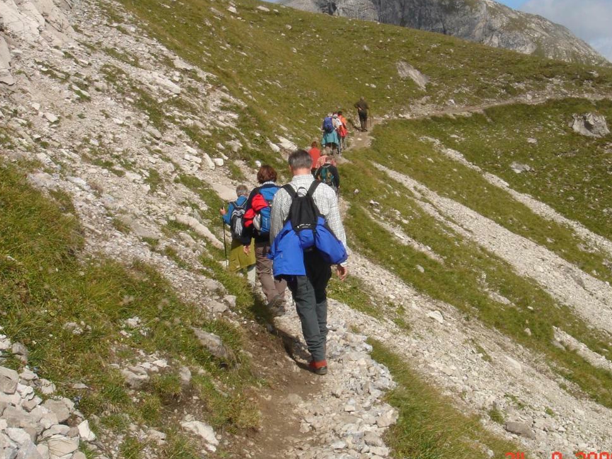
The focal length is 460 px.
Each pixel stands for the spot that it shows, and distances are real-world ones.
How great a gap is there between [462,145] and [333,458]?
129ft

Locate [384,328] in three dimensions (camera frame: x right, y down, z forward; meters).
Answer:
(2.37, 2.98, 13.84)

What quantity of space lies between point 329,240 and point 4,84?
1256 centimetres

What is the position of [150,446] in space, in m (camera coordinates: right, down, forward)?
(-1.88, 2.64, 5.64)

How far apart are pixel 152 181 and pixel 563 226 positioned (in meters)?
30.0

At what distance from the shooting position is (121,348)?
22.6ft

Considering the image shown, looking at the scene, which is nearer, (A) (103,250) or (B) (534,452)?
(A) (103,250)

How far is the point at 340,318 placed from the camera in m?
12.2

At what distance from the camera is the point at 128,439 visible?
5.52 metres

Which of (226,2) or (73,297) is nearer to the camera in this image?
(73,297)

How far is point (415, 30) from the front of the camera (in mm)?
61183

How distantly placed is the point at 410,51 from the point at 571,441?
163 ft

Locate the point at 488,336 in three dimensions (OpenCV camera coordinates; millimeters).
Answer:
(7387, 4352, 18415)

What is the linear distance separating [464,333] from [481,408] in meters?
4.66

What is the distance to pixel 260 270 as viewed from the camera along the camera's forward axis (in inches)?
414

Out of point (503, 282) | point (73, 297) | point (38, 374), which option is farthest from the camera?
point (503, 282)

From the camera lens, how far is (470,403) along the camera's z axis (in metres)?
12.9

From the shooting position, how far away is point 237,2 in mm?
54893

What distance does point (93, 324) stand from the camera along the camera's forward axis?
681 centimetres

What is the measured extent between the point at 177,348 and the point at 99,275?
186 centimetres

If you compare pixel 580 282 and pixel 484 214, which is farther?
pixel 484 214

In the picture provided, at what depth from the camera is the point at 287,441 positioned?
278 inches

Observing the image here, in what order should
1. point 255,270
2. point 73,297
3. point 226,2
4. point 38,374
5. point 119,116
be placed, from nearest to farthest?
point 38,374 → point 73,297 → point 255,270 → point 119,116 → point 226,2
